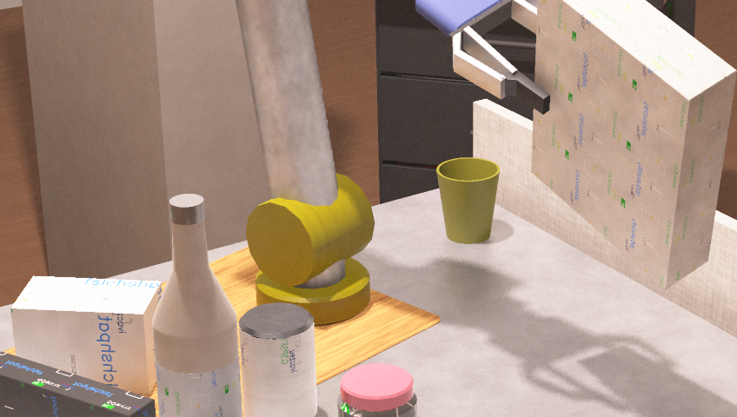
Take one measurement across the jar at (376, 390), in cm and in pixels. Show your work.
Real span ≈ 6.3 cm
Edge pixels: (341, 390), (413, 390)
Span in pixels = 413 - 341 = 72 px
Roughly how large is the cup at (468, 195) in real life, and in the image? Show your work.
Real span ≈ 10.7 cm
Edge pixels: (468, 157), (468, 243)
Span in pixels = 243 - 157 = 86 px
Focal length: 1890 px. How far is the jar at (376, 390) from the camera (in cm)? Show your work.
Distance = focal length · real span / span in pixels = 1890 · 6.3 / 72 = 165.4 cm
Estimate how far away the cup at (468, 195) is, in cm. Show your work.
Distance = focal length · real span / span in pixels = 1890 · 10.7 / 86 = 235.2 cm
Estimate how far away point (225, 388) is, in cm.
169.5
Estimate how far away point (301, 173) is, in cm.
204.4
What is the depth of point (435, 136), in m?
3.362
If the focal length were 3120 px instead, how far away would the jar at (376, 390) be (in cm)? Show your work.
Distance = focal length · real span / span in pixels = 3120 · 6.3 / 72 = 273.0 cm
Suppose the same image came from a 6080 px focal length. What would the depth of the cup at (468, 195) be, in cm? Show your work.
Distance = focal length · real span / span in pixels = 6080 · 10.7 / 86 = 756.5 cm
